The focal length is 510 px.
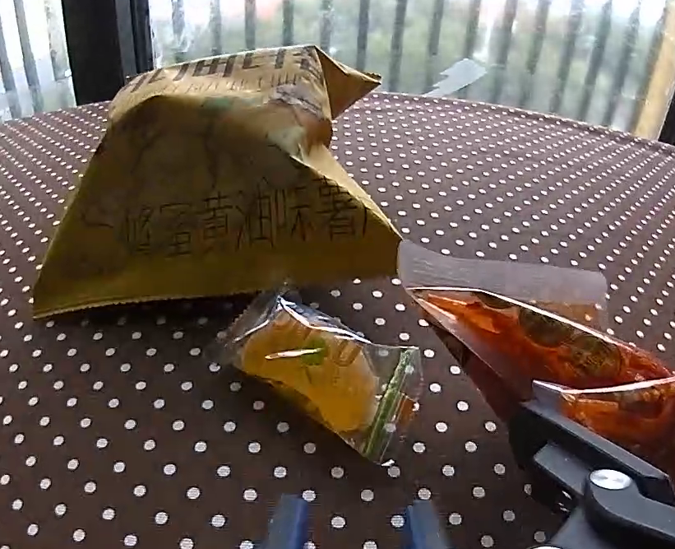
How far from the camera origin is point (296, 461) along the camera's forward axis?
13.9 centimetres

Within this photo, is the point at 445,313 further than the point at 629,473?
Yes

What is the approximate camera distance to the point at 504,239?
9.35 inches

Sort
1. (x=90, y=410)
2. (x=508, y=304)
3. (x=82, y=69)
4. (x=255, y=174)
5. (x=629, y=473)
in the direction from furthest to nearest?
1. (x=82, y=69)
2. (x=255, y=174)
3. (x=90, y=410)
4. (x=508, y=304)
5. (x=629, y=473)

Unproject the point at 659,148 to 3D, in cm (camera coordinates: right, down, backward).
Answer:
(29.3, -13.2, -39.7)

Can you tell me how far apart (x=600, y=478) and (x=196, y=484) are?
10.6 centimetres

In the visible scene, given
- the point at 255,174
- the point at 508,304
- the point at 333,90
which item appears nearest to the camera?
the point at 508,304

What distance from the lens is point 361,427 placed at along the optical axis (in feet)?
0.448

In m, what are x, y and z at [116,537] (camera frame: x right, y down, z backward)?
(-0.062, 0.069, -0.116)

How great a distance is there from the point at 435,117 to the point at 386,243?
0.229 m

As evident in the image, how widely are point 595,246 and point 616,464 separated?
7.51 inches

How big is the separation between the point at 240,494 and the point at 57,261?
12.0cm

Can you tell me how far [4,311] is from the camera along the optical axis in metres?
0.186

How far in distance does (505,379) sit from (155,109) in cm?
15.8

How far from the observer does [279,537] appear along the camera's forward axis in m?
0.090

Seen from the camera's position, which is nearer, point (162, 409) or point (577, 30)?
point (162, 409)

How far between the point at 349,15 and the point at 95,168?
1.532ft

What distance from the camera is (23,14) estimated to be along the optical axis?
60.73 inches

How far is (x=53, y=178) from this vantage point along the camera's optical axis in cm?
28.2

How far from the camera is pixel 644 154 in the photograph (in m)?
0.376

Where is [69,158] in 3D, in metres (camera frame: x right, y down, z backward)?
(-0.178, -0.086, -0.305)

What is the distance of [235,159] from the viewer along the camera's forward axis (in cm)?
17.1

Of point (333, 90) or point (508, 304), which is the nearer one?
point (508, 304)
